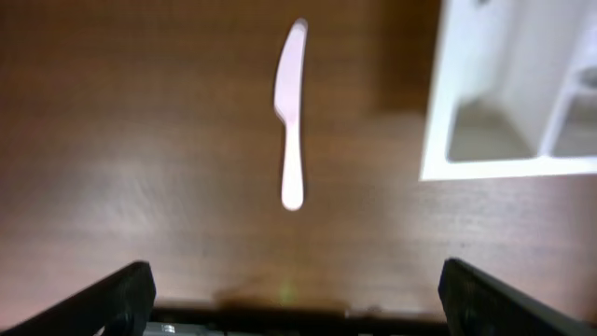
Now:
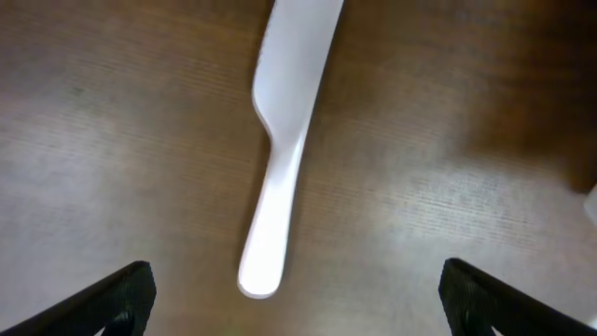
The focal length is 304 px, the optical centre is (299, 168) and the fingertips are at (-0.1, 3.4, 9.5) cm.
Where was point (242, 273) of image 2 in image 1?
[283, 195]
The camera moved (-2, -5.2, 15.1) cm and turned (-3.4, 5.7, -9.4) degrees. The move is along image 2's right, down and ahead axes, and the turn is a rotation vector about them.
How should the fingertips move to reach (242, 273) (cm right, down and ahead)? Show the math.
Same point in image 1: (283, 195)
Lens distortion: small
With the camera's turn undone = (283, 195) rotated by (3.4, -5.7, 9.4) degrees = (250, 172)
Disparity in y = 172 − 273 = -101 px
Pixels from centre = 172 − 168 = 4 px
Depth = (focal length × move down − pixels from centre × move ahead) / disparity = (304 × (-5.2) − 4 × 15.1) / (-101) = (-1580.8 − 60.4) / (-101) = -1641.2 / (-101) = 16.2 cm
Right of the camera = (x − centre x) × depth / focal length = (242 − 299) × 16.2 / 304 = -3.0 cm
Down from the camera = (y − centre y) × depth / focal length = (273 − 168) × 16.2 / 304 = 5.6 cm
From the fingertips = (right, down, depth) − fingertips = (-3.0, 5.6, 16.2) − (-0.1, 3.4, 9.5) = (-2.9, 2.2, 6.7) cm
Between the fingers? no
